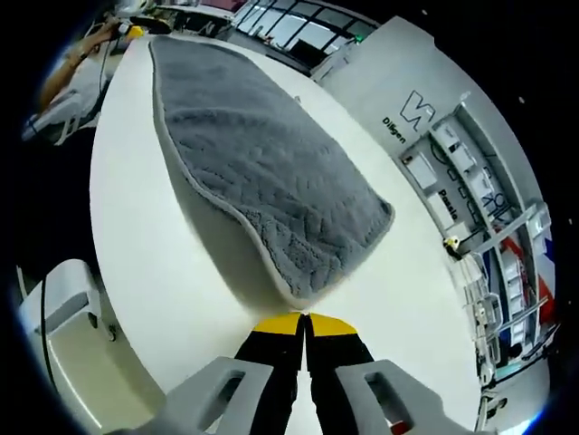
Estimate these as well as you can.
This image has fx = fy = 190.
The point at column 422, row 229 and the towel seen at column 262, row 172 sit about 23.2 inches from each other.
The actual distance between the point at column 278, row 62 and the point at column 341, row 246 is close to 43.6 inches.
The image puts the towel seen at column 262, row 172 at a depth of 6.6 inches.
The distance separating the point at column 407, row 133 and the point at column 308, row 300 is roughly 111.2 inches.
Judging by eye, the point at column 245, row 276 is 4.6 inches from the camera.
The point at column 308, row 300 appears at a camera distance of 4.8 inches.
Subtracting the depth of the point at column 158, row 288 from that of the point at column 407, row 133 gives 81.4 inches.
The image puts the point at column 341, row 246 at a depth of 7.0 inches.
